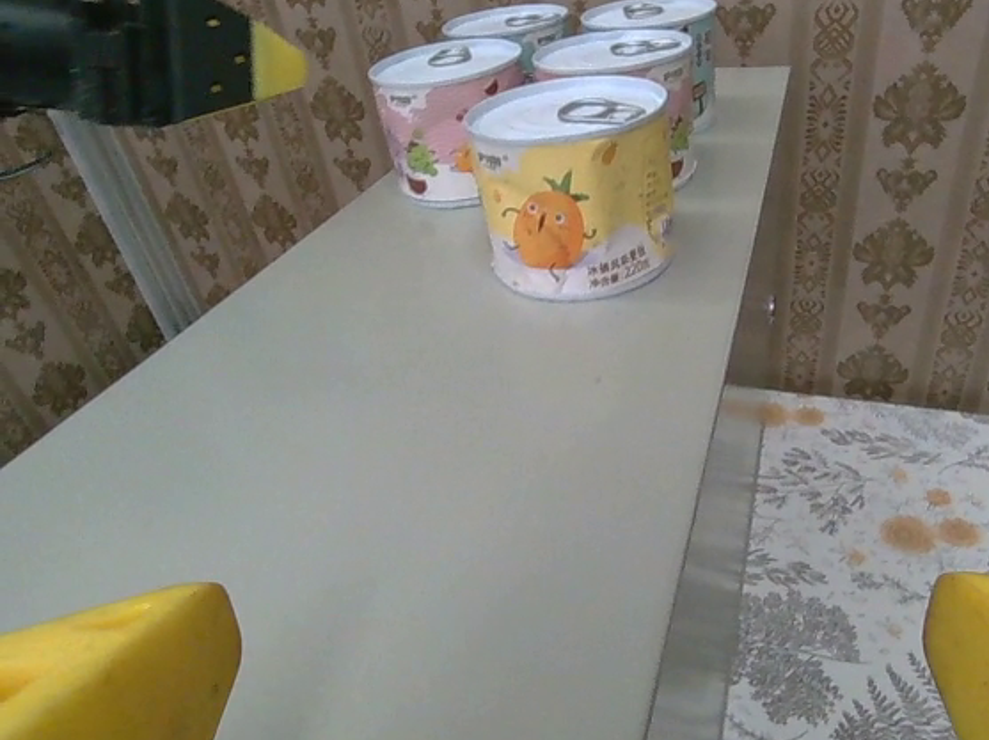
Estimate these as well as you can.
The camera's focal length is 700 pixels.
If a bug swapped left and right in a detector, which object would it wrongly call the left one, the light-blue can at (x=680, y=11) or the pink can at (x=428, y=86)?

The light-blue can.

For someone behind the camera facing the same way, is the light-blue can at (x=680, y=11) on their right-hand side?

Yes.

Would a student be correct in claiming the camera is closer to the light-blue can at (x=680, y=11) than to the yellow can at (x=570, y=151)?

No.

